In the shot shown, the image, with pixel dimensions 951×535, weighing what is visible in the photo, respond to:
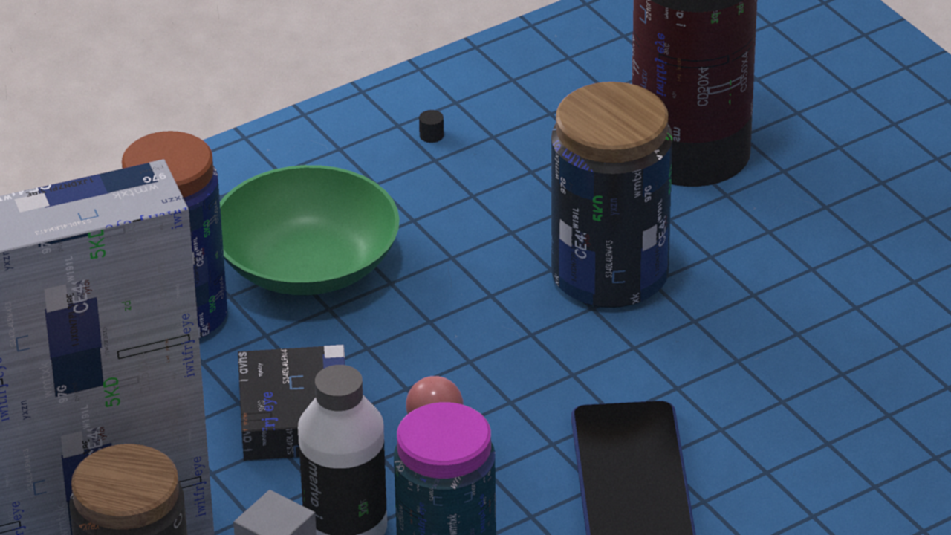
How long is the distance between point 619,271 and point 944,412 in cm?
24.5

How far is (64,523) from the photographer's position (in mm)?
2368

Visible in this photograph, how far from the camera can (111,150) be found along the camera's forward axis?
411.6 cm

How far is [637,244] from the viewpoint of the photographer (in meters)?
2.556

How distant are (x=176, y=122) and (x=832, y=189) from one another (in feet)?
5.178

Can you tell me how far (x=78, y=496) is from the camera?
223.7 cm

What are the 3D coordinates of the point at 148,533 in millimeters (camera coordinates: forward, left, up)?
(2237, 197, -160)

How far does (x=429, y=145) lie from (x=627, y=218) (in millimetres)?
253

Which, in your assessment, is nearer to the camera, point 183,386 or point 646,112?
point 183,386

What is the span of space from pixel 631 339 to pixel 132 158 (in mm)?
366

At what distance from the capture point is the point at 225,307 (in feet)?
8.461

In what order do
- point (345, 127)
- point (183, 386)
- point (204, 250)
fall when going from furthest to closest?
point (345, 127)
point (204, 250)
point (183, 386)

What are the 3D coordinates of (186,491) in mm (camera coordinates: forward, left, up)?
(2388, 185, -144)

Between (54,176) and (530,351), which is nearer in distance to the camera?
(530,351)

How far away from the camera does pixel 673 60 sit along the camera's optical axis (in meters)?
2.632

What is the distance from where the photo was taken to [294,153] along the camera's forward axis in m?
2.737

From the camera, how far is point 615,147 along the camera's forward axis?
2503 mm

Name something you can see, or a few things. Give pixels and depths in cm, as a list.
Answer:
- cap [431, 126]: 273.5 cm
- bottle [343, 456]: 235.3 cm
